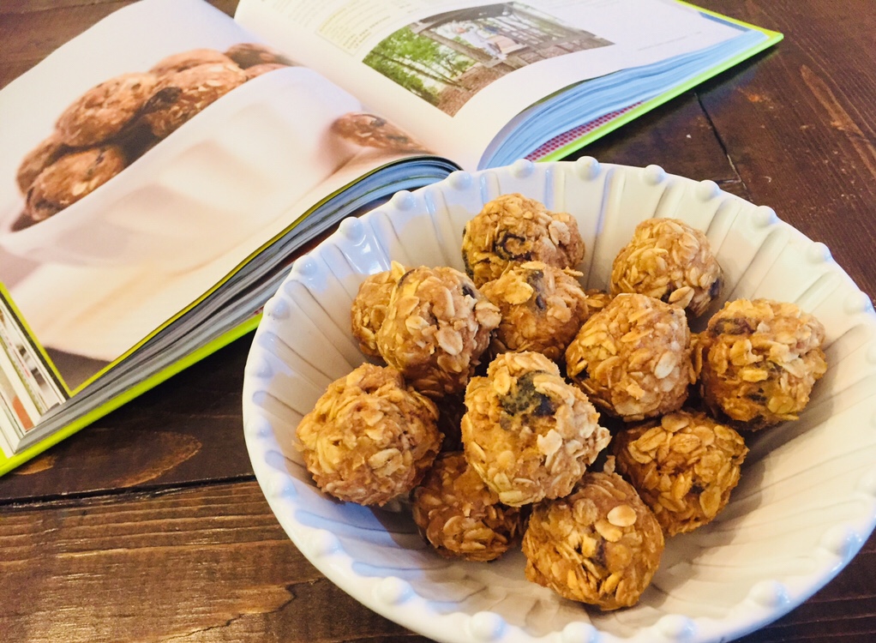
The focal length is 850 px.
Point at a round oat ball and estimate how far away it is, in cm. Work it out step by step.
Position in the image: (528, 429)
Endpoints: (496, 357), (558, 496)
Apparent span = √((558 - 496)² + (496 - 357)²) = 152 px
True span ≈ 4.1 cm
Distance from the camera = focal length × true span / apparent span = 850 × 4.1 / 152 = 22.9 cm
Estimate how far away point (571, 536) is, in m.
0.23
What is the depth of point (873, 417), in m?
0.22
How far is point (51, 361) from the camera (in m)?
0.32
